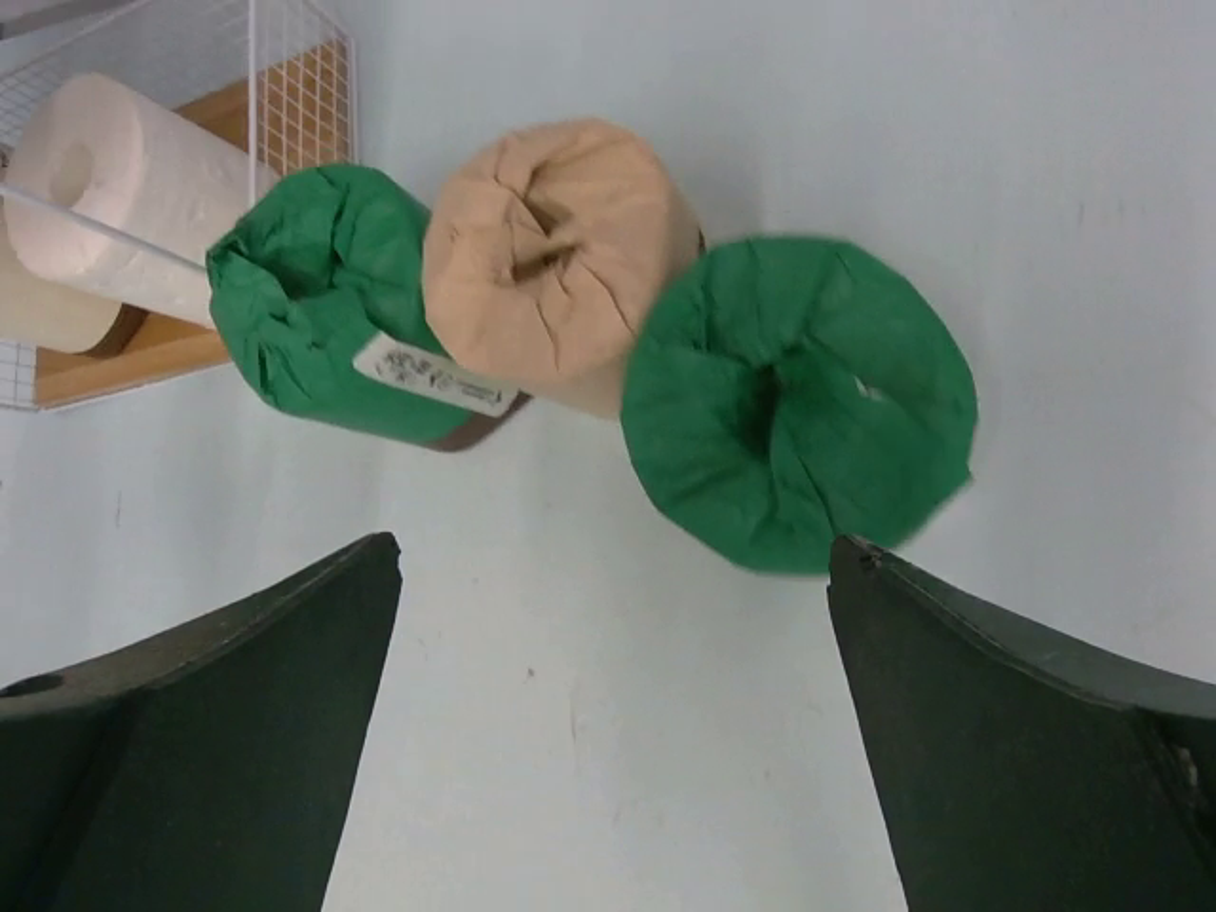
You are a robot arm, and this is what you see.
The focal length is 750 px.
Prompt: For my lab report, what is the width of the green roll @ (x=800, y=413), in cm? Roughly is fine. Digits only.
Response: 10

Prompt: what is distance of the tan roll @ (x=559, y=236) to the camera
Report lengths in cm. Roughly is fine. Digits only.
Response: 28

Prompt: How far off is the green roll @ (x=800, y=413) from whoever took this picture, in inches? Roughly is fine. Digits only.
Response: 9

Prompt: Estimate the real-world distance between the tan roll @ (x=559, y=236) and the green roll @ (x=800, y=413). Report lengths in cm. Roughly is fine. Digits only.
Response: 12

